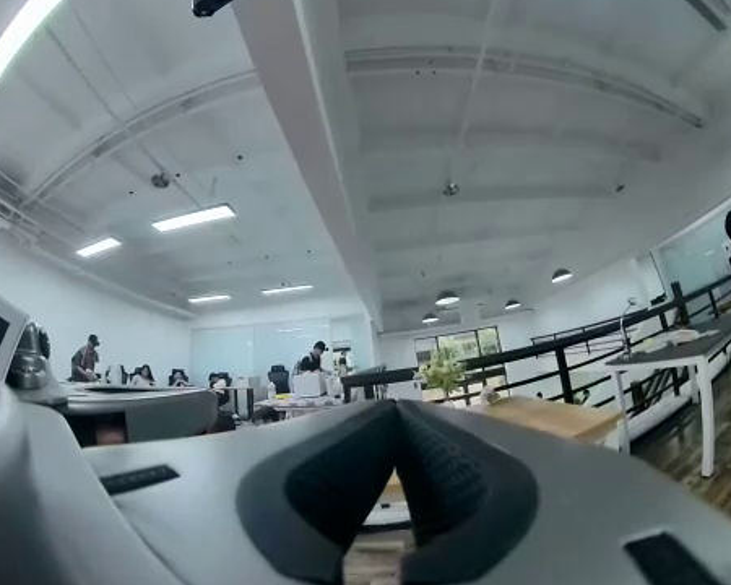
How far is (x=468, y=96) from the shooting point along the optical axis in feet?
6.83

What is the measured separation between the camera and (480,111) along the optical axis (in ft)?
7.43

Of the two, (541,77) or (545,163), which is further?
(545,163)

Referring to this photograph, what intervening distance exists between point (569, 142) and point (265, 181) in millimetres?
4588

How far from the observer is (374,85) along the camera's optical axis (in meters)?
2.00

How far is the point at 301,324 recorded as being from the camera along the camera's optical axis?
255.12 inches

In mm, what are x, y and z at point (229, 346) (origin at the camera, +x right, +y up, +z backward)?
(-3678, -1483, -6352)

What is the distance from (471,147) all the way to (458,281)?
172.03 inches

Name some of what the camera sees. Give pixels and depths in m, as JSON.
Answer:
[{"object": "flowers", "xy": [444, 374], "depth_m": 1.043}]

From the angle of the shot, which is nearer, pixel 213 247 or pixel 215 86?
pixel 215 86

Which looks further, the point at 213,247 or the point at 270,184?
the point at 213,247

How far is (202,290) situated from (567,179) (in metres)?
9.11

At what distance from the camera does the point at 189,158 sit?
2618mm

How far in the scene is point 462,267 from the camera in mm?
6301

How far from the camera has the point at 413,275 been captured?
20.994 feet

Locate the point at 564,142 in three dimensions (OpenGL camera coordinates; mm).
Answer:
(2910, 2234, -2596)

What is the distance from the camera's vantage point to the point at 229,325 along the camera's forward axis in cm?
655.7

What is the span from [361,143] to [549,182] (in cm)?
352.1
